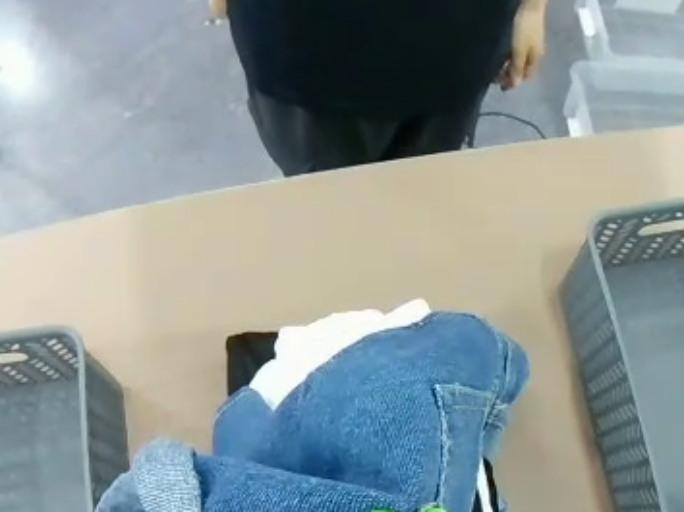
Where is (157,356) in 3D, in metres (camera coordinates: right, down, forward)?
(-0.173, 0.091, 0.632)

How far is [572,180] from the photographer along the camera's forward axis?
69.2cm

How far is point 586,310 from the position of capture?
577 millimetres

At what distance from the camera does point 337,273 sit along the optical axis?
0.659 metres

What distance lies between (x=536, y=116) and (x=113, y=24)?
48.18 inches

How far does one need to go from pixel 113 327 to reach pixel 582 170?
497mm

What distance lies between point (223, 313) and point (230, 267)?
0.151 ft

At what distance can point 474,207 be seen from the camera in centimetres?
68.2

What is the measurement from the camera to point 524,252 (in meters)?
0.664

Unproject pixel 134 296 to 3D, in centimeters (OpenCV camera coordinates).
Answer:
(-20.1, 3.6, 65.5)

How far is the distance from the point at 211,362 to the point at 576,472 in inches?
13.74

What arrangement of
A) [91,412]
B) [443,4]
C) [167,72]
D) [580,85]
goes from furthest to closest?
[167,72] > [580,85] > [443,4] > [91,412]

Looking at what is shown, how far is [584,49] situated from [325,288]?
1522 millimetres

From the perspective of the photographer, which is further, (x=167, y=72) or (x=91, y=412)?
(x=167, y=72)

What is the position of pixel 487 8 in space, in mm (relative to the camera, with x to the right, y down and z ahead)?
(150, -265, 700)

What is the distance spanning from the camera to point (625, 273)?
0.649 m

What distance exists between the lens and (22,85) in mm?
1832

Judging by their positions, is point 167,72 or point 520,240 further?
point 167,72

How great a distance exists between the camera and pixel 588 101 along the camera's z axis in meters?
1.655

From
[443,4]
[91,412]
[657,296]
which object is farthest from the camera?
[443,4]

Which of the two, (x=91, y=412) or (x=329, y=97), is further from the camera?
(x=329, y=97)

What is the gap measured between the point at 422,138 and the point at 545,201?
10.40 inches

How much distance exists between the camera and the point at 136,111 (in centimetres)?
178.6
